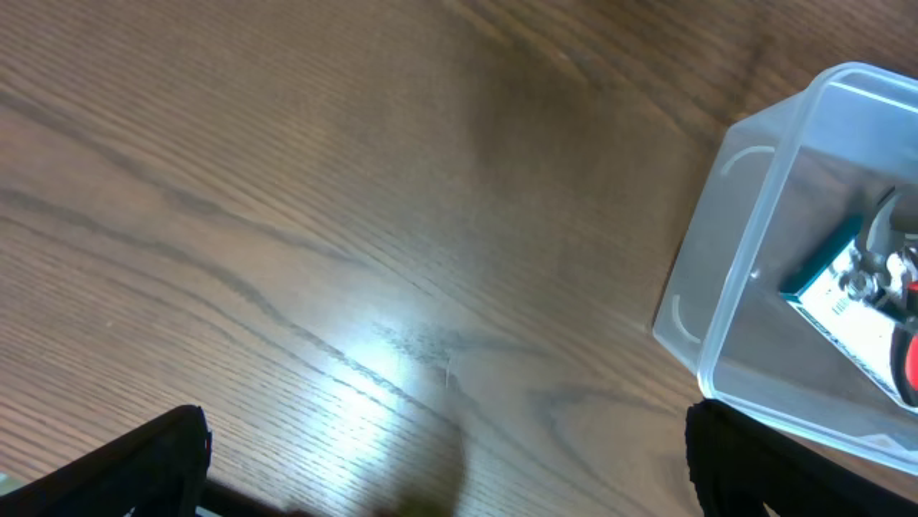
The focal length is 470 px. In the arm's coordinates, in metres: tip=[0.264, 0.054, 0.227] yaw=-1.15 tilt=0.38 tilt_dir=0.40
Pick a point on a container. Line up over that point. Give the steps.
Container: pixel (814, 157)
Going straight down, the gripper lands at: (457, 282)
Offset right in the image ≈ 0.248 m
Offset up in the image ≈ 0.093 m
Image right, in the arm's axes = (cos(yaw), sin(yaw)) = (cos(-1.15), sin(-1.15)) = (0.408, -0.913)
Image up, in the arm's axes = (-sin(yaw), cos(yaw)) = (0.913, 0.408)
Move = offset right · image right + offset up · image up = 0.248 · (0.408, -0.913) + 0.093 · (0.913, 0.408) = (0.186, -0.188) m
Goal = tip + move = (0.264, 0.054) + (0.186, -0.188) = (0.450, -0.134) m
Distance to move = √(0.186² + (-0.188)²) = 0.264 m
Already lined up (within 0.02 m)? 0.264 ≥ 0.02, so no
